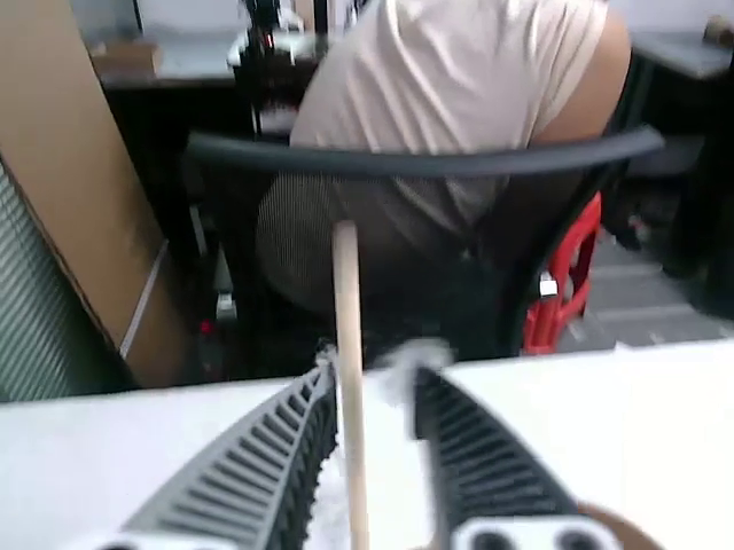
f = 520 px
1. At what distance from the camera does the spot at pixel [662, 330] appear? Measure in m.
1.75 metres
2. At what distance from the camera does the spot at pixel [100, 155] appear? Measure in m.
1.20 metres
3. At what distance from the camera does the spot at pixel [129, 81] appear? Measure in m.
1.37 metres
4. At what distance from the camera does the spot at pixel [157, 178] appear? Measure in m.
1.58 metres
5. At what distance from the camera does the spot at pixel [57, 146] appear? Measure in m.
1.03 metres
